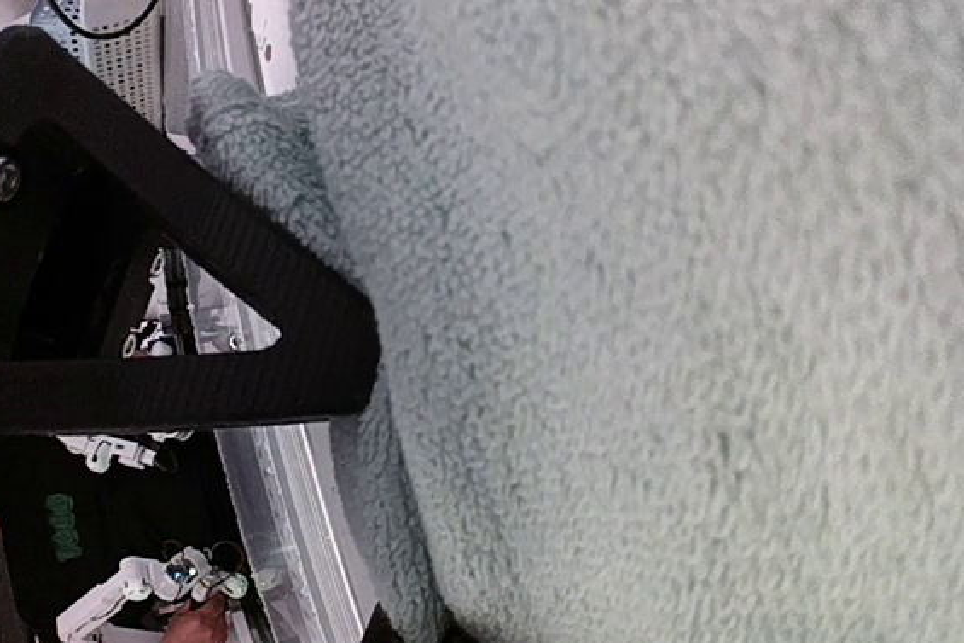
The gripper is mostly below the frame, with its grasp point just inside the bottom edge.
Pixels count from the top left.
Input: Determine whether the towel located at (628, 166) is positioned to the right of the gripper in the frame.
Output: Yes.
